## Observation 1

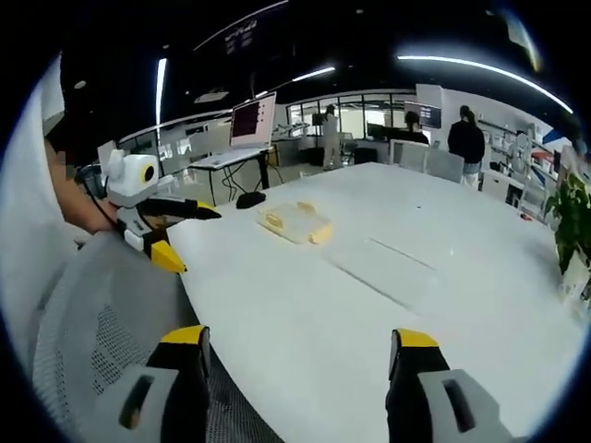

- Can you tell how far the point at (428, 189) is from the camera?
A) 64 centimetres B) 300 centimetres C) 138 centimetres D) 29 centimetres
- A) 64 centimetres
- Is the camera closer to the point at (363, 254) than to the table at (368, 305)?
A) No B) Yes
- A) No
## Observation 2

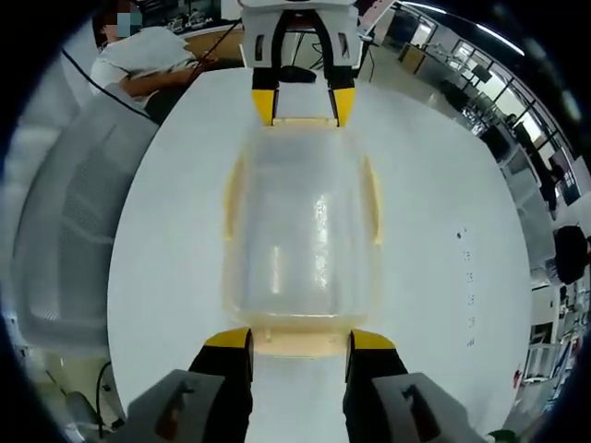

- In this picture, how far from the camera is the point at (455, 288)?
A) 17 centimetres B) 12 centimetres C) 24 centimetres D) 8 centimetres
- C) 24 centimetres
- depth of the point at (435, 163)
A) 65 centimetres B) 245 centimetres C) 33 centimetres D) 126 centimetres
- C) 33 centimetres
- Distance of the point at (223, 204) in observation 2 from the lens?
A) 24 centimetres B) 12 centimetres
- A) 24 centimetres
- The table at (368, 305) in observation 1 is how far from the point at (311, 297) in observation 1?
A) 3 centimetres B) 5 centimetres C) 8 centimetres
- C) 8 centimetres
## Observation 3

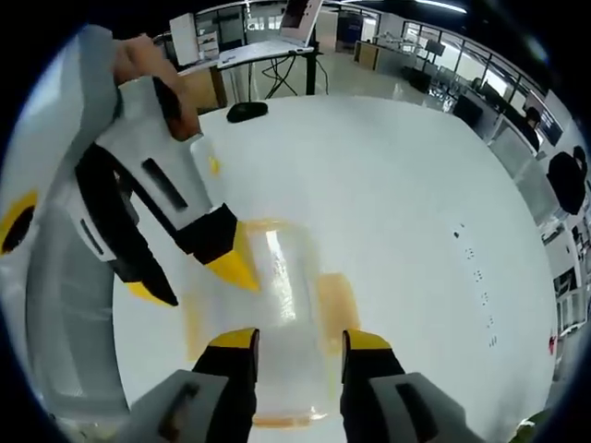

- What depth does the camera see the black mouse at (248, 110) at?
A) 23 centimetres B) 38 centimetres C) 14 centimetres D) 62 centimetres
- B) 38 centimetres
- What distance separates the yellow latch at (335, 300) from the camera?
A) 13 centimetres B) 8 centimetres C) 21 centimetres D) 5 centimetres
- C) 21 centimetres
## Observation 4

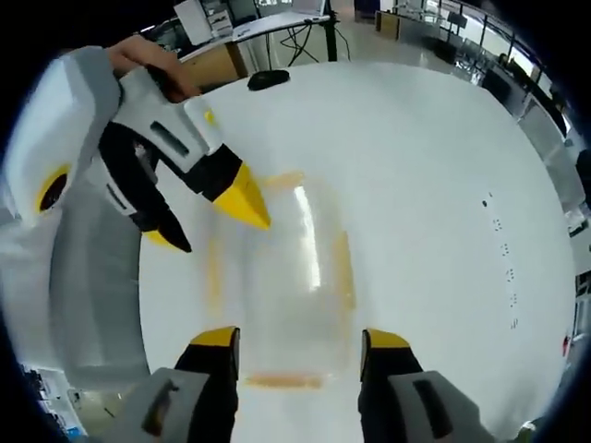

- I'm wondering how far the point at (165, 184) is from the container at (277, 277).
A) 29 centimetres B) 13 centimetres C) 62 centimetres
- A) 29 centimetres
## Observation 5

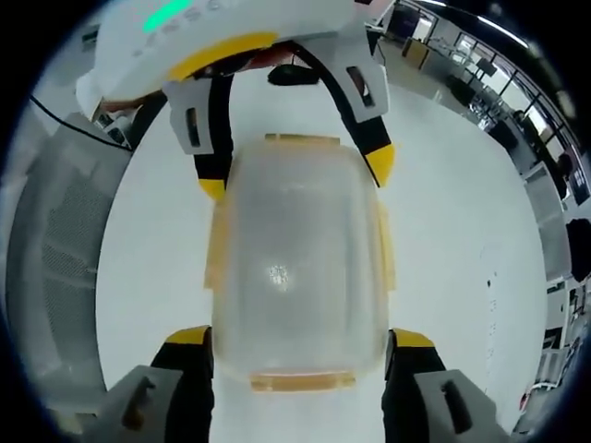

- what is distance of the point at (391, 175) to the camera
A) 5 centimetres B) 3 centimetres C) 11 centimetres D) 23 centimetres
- D) 23 centimetres
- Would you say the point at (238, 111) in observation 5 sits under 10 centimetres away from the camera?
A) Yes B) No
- B) No
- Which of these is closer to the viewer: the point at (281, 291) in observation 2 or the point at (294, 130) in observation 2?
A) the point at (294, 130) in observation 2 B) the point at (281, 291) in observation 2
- A) the point at (294, 130) in observation 2
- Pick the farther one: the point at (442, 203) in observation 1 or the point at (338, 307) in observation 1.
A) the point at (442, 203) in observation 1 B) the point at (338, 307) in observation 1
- A) the point at (442, 203) in observation 1
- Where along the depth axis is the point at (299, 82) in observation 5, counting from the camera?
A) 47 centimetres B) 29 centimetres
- B) 29 centimetres
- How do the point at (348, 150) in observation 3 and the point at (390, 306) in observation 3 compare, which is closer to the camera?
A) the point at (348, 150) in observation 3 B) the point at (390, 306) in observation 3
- B) the point at (390, 306) in observation 3
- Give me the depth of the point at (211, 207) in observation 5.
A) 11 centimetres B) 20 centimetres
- B) 20 centimetres
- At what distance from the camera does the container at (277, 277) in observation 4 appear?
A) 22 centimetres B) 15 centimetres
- A) 22 centimetres
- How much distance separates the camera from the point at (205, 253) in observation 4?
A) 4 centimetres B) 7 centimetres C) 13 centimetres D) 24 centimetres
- D) 24 centimetres
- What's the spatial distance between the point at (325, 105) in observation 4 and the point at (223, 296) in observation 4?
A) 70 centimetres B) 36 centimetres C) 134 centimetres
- B) 36 centimetres
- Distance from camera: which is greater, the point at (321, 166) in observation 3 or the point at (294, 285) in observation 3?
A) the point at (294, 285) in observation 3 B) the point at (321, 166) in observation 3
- B) the point at (321, 166) in observation 3
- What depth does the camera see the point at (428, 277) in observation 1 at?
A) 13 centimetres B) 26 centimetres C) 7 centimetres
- B) 26 centimetres
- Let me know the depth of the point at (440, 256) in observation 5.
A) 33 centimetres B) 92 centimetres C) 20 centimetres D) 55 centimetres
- C) 20 centimetres
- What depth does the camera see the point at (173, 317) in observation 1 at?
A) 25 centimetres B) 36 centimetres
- A) 25 centimetres
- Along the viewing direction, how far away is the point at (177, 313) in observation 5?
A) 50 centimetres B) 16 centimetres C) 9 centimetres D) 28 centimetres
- B) 16 centimetres
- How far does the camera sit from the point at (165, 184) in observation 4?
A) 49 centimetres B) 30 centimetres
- B) 30 centimetres
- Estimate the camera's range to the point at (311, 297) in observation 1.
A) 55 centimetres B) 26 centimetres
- B) 26 centimetres
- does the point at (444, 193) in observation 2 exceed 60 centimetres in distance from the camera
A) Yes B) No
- B) No
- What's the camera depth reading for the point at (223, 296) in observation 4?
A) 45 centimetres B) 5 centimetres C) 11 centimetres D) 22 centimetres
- D) 22 centimetres
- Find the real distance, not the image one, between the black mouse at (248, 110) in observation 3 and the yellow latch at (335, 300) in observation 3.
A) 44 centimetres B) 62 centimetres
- A) 44 centimetres
